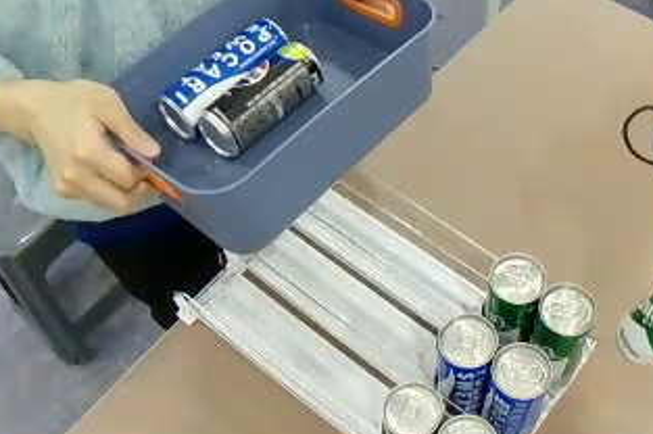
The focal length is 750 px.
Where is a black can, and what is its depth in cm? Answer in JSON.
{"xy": [236, 122], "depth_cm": 62.6}
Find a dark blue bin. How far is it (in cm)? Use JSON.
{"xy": [245, 199], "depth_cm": 57.5}
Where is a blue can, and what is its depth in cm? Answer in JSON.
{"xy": [245, 55], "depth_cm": 66.8}
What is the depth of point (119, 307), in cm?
179.6
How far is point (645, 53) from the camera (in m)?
1.023
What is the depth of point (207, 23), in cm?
67.6
